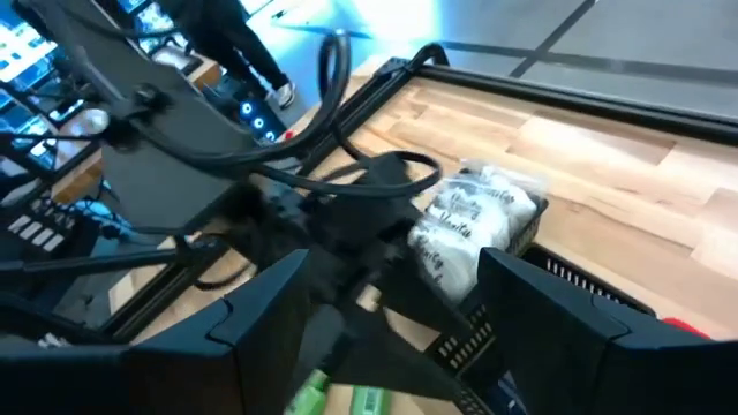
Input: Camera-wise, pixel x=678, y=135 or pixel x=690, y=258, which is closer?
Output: Pixel x=690, y=258.
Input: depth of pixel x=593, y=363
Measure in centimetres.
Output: 6.3 centimeters.
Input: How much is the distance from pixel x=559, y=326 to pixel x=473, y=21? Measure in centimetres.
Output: 280.4 centimeters.
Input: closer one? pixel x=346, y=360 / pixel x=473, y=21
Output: Pixel x=346, y=360.
